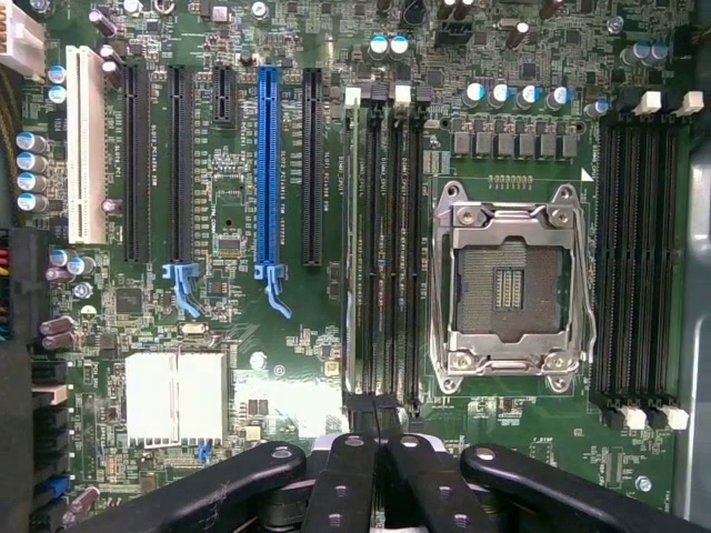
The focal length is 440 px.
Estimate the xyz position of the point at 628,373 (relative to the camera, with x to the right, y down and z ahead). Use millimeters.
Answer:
(138, 52, 219)

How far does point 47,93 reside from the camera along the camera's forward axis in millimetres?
204

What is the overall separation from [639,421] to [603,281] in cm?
6.8

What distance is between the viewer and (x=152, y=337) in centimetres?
21.2

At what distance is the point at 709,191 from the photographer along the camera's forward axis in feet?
0.704

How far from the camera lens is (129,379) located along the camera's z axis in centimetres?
20.1

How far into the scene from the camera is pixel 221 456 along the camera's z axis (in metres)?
0.216

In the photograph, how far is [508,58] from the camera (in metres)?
0.213

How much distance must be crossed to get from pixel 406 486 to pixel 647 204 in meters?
0.200

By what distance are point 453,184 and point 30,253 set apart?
0.198m

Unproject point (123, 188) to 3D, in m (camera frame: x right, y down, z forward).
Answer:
(-0.106, -0.038, 0.200)

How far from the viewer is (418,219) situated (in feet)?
0.695

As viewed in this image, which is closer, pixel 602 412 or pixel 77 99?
pixel 77 99

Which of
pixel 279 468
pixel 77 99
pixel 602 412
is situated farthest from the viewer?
pixel 602 412

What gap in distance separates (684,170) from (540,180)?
75 mm

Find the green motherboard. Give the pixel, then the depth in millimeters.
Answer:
(299, 356), 215 millimeters

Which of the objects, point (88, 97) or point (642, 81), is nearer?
point (88, 97)

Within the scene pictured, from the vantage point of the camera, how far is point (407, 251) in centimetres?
21.3
